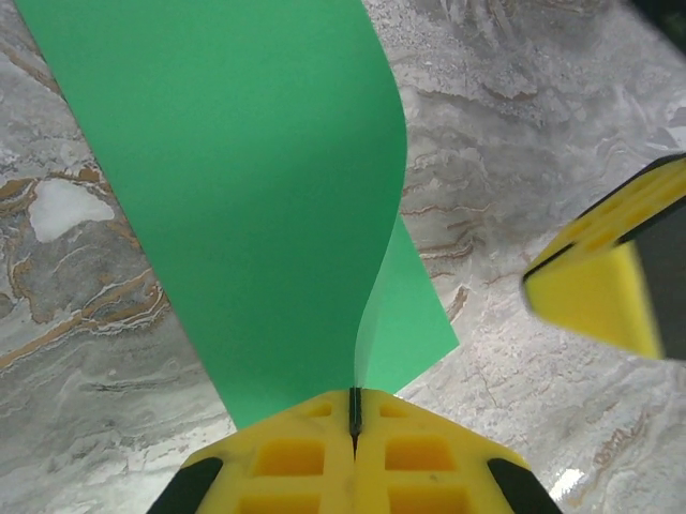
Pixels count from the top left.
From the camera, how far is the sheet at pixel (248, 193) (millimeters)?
It's roughly 152 millimeters from the lens.
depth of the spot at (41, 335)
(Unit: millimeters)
Looks like 120 millimeters.
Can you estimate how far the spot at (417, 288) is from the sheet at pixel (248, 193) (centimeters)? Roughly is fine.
Somewhere around 8 centimeters.
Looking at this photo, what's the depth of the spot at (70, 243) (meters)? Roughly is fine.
That's 0.13 meters.
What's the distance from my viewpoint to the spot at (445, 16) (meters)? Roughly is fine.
Approximately 0.21 meters.
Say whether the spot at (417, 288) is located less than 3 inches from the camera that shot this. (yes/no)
No.
